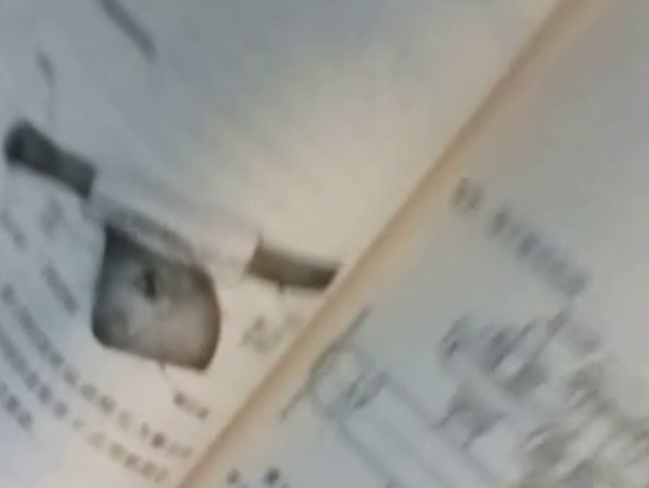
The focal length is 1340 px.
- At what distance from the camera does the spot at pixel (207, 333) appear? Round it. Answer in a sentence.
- Looking through the camera, the spot at pixel (207, 333) is about 20 cm away.
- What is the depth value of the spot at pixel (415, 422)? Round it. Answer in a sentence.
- The picture puts the spot at pixel (415, 422) at a depth of 20 cm.
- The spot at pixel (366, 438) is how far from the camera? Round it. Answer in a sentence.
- Measured from the camera, the spot at pixel (366, 438) is 21 cm away.
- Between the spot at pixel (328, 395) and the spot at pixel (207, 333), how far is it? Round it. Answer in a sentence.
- The 3D distance between the spot at pixel (207, 333) and the spot at pixel (328, 395) comes to 2 cm.
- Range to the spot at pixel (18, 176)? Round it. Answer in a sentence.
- The depth of the spot at pixel (18, 176) is 22 cm.
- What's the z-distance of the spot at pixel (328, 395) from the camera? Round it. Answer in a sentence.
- The depth of the spot at pixel (328, 395) is 21 cm.
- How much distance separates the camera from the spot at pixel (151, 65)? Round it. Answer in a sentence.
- Relative to the camera, the spot at pixel (151, 65) sits at a depth of 20 cm.
